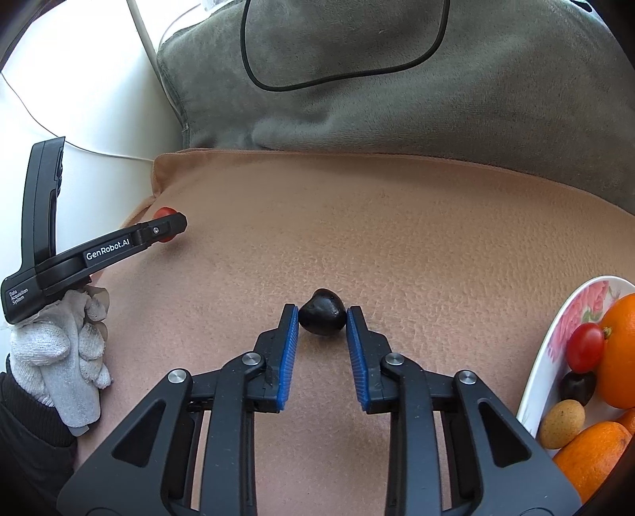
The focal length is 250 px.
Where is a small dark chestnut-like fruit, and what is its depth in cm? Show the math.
Pixel: (322, 316)
Edge pixels: (309, 332), (339, 297)
Size in the image = sqrt((339 - 309)**2 + (332 - 297)**2) = 46 px
True size ~ 2.3 cm
Depth = focal length * true size / size in the image = 250 * 2.3 / 46 = 12.5 cm
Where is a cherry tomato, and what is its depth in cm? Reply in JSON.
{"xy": [162, 212], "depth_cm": 19.5}
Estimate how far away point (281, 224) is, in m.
0.20
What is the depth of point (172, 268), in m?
0.20
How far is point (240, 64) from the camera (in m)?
0.18
